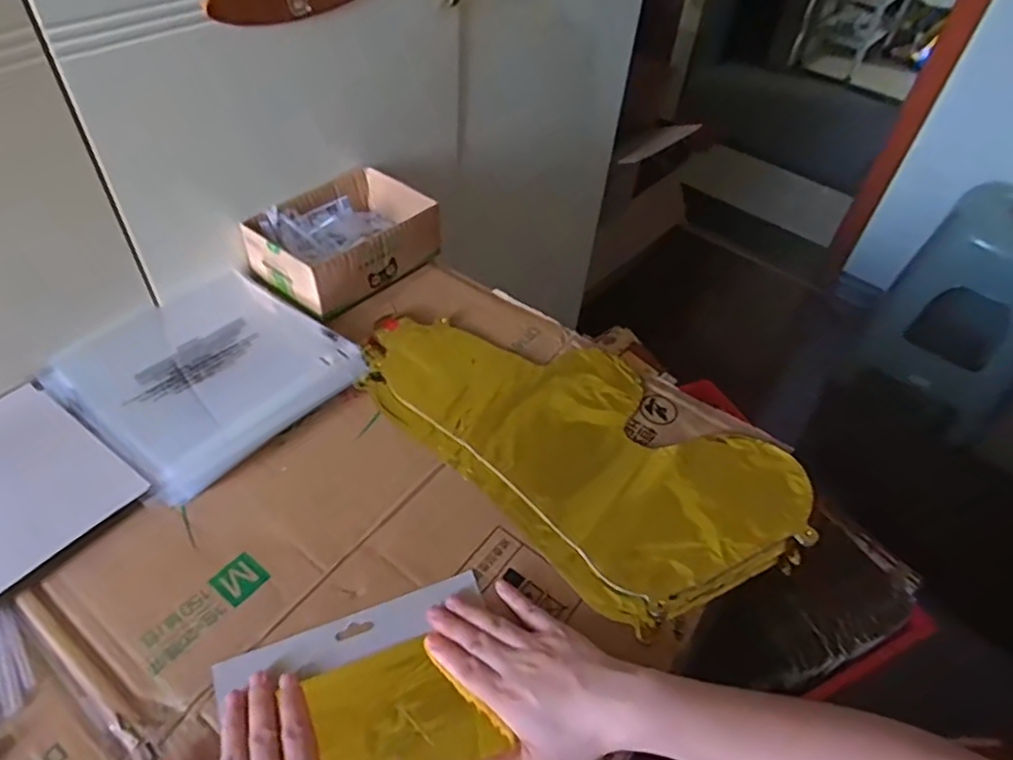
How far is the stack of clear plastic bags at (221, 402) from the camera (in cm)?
60.7
